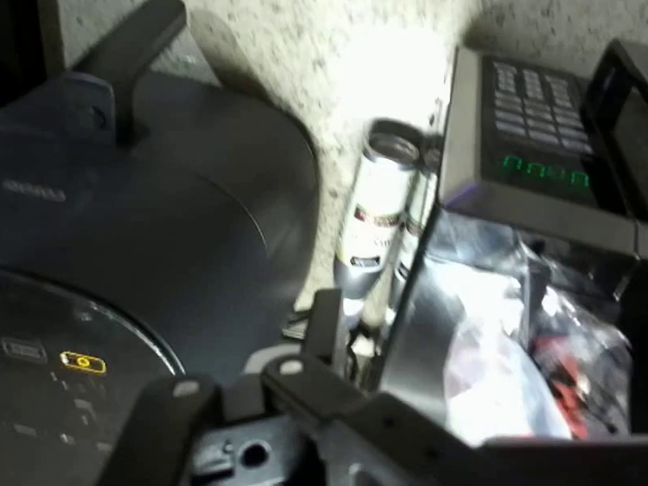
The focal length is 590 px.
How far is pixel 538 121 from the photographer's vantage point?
335mm

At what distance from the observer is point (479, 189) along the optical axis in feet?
0.839

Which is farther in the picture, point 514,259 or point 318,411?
point 514,259

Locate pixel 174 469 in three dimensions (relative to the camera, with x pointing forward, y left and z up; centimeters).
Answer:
(9.0, 2.2, -3.4)

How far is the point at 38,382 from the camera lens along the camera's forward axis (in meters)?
0.322

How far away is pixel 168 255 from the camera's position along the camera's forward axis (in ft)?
1.086

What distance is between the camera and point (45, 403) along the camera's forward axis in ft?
1.087

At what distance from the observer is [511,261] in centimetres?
25.1

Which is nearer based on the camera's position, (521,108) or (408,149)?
(521,108)

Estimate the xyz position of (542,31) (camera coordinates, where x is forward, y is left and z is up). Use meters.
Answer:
(0.460, -0.176, 0.170)

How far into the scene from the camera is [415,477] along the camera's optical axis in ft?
0.257

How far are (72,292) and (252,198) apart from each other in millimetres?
150

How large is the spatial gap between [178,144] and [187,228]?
3.76 inches

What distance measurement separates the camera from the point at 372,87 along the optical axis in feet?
1.703

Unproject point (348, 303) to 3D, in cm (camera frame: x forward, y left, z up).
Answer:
(59.5, -2.6, -6.1)

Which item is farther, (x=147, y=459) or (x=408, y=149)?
(x=408, y=149)

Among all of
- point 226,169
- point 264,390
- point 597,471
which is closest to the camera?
point 597,471

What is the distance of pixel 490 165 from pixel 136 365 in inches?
7.82

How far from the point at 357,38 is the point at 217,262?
0.825 feet

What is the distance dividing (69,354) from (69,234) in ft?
0.198

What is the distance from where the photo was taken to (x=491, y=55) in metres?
0.427

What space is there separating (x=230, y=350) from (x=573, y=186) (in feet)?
0.711

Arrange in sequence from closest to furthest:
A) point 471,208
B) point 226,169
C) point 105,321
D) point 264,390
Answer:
point 264,390
point 471,208
point 105,321
point 226,169
